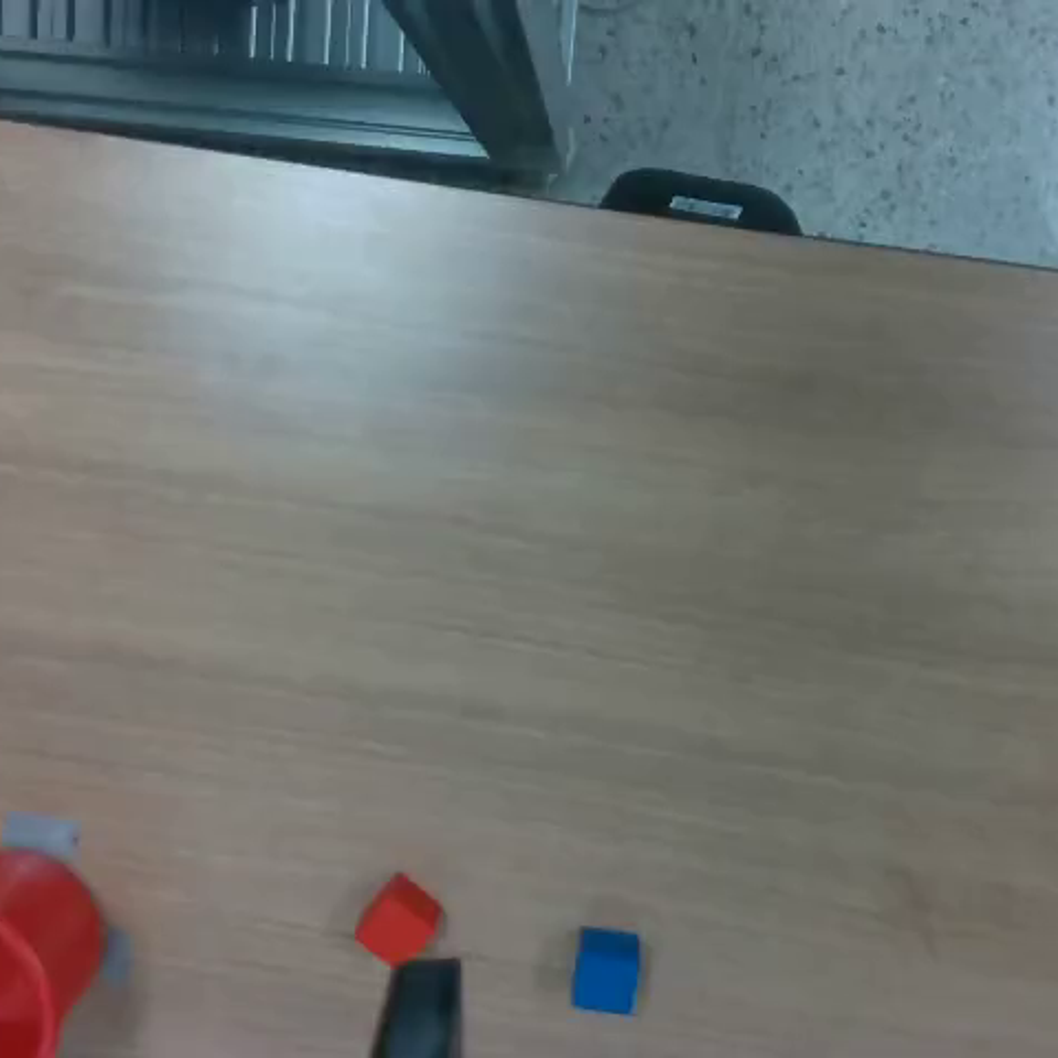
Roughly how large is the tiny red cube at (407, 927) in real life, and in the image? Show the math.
Physical size ≈ 2.8 cm
Endpoints: (373, 902), (426, 942)
Apparent size = √((426 − 373)² + (942 − 902)²) = 66 px
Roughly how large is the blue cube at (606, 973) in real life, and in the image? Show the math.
Physical size ≈ 3.3 cm
Endpoints: (602, 1009), (613, 930)
Apparent size = √((613 − 602)² + (1009 − 930)²) = 80 px
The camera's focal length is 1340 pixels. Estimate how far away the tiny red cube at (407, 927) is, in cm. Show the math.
Distance = focal length × physical size / apparent size = 1340 × 2.8 / 66 = 56.8 cm
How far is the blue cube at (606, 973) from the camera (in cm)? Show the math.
Distance = focal length × physical size / apparent size = 1340 × 3.3 / 80 = 55.3 cm
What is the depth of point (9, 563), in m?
0.578
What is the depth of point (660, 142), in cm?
123.6
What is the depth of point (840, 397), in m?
0.554
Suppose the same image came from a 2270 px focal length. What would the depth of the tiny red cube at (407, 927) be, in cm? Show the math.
Distance = focal length × physical size / apparent size = 2270 × 2.8 / 66 = 96.3 cm
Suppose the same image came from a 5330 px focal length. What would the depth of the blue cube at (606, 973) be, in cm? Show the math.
Distance = focal length × physical size / apparent size = 5330 × 3.3 / 80 = 219.9 cm
